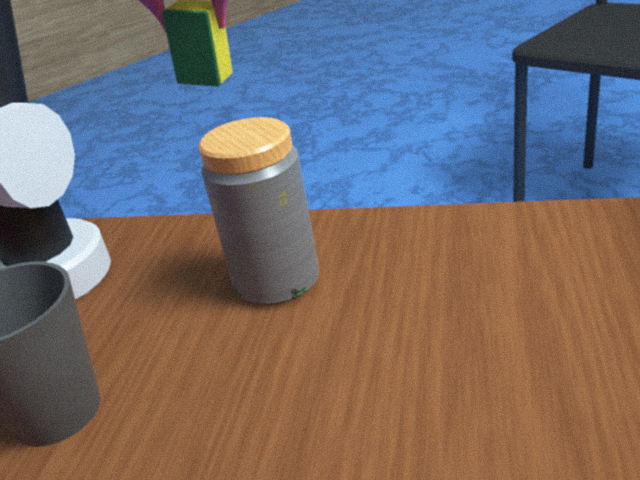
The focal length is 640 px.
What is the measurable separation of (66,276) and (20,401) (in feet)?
0.246

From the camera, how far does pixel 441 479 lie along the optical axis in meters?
0.332

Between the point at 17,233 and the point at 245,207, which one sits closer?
the point at 245,207

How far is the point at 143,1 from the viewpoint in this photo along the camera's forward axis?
0.716m

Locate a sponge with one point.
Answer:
[197,43]

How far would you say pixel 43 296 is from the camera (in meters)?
0.408

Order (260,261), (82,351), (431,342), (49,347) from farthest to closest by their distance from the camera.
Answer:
(260,261)
(431,342)
(82,351)
(49,347)

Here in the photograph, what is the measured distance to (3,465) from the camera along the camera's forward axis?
0.385 m

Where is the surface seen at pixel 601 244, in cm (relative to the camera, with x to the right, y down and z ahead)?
(21.2, 0.3, 48.0)

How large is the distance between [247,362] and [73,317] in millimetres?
116

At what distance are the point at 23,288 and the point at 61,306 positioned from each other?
63mm

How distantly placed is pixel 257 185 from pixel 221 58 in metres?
0.372

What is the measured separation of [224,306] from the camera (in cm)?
48.6

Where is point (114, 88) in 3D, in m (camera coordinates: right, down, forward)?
(-1.044, -0.770, 3.246)

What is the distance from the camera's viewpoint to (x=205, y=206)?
2.009 meters

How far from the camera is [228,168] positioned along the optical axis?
0.416 metres

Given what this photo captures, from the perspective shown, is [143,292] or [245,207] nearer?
[245,207]

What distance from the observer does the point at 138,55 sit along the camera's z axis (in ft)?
11.887

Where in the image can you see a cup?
(43, 356)
